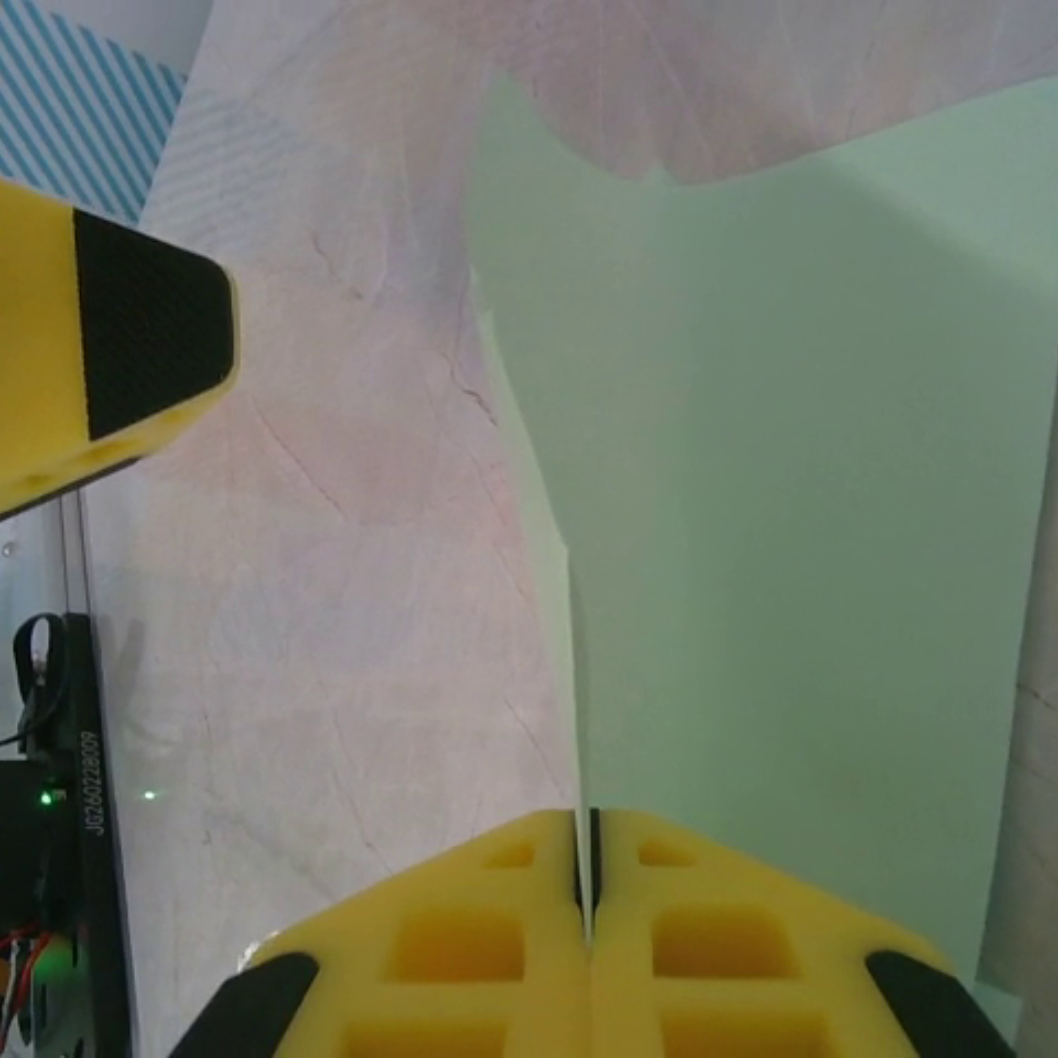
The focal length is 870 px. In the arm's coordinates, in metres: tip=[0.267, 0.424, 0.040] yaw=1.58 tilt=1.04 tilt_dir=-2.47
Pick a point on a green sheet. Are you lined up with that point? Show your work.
Green sheet: pixel (779, 375)
Going straight down, the gripper lands at: (753, 845)
Error right in the image ≈ 0.012 m
Error up in the image ≈ 0.062 m
Image right, in the arm's axes = (cos(yaw), sin(yaw)) = (cos(1.58), sin(1.58)) = (-0.009, 1.000)
Image up, in the arm's axes = (-sin(yaw), cos(yaw)) = (-1.000, -0.009)
Move = error right * image right + error up * image up = 0.012 * (-0.009, 1.000) + 0.062 * (-1.000, -0.009) = (-0.062, 0.011) m
Goal = tip + move = (0.267, 0.424) + (-0.062, 0.011) = (0.205, 0.435) m
Length of the move = sqrt((-0.062)^2 + 0.011^2) = 0.063 m
Lined up (within 0.02 m)? 0.063 >= 0.02, so no
